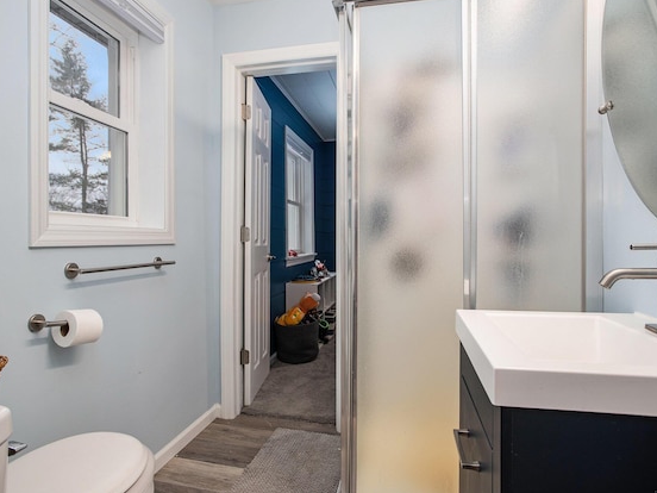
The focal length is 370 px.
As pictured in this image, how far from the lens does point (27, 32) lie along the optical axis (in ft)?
3.80

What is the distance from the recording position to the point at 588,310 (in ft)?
4.06

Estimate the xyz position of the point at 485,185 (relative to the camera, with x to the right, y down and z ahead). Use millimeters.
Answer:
(540, -212, 1284)

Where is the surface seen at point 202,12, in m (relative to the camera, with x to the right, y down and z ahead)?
(-0.74, -1.38, 2.15)

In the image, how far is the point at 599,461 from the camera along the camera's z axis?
1.81 feet

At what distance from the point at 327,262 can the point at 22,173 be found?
4.54m

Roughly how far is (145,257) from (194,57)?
119 centimetres

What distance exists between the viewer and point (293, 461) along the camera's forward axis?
1826mm

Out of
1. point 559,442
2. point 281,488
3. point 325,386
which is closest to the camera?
point 559,442

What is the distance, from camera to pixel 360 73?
1.37 meters

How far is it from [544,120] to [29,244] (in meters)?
1.75

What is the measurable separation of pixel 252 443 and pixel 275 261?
1.76 metres

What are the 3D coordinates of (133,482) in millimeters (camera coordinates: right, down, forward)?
(-504, 611, 936)

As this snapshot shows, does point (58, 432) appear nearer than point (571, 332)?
No

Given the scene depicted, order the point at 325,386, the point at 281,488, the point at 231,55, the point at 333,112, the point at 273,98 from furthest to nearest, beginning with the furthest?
the point at 333,112
the point at 273,98
the point at 325,386
the point at 231,55
the point at 281,488

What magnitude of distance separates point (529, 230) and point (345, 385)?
33.4 inches

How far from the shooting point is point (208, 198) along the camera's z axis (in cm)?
221

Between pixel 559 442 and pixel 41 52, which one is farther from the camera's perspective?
pixel 41 52

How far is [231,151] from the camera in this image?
224cm

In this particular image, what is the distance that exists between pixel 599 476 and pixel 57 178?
5.99ft

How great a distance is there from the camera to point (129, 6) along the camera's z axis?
1604mm

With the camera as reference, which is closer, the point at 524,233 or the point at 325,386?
the point at 524,233

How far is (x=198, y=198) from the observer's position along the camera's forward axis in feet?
6.93
